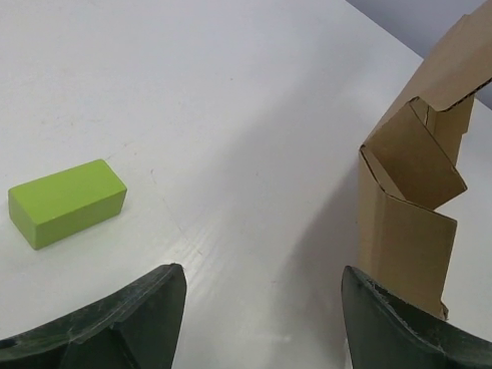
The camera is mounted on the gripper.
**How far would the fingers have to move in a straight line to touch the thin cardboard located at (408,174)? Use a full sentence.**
Measured from the fingertips, the thin cardboard located at (408,174) is 8.2cm away.

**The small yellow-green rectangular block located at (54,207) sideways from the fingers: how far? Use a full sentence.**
Lining my fingers up with the small yellow-green rectangular block located at (54,207) takes a sideways move of 10.4cm to the left.

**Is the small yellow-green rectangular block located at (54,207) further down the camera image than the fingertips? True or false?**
False.

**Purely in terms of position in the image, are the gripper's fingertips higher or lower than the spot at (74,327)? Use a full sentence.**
In the image, the gripper's fingertips appear higher than the spot at (74,327).

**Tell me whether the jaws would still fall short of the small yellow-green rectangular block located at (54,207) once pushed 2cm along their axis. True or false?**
True.

